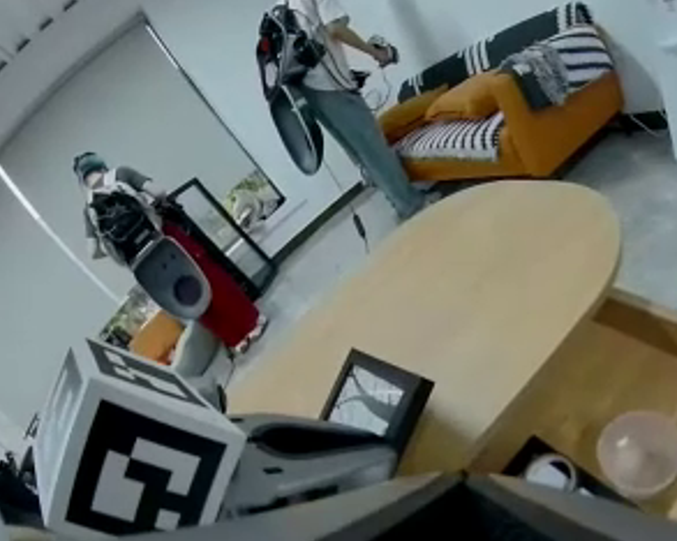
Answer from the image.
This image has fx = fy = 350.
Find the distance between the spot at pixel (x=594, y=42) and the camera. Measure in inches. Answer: 37.7
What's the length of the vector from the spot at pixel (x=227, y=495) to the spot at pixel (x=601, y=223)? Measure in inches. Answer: 16.3
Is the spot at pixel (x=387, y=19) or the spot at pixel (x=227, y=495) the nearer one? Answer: spot at pixel (x=227, y=495)
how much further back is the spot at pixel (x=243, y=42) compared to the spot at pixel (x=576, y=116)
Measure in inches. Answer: 75.9
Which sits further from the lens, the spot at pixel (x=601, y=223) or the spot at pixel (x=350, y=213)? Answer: spot at pixel (x=350, y=213)
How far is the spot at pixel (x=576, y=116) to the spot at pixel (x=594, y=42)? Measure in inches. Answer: 12.3
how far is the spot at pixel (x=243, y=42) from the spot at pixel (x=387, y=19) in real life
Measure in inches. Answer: 57.4
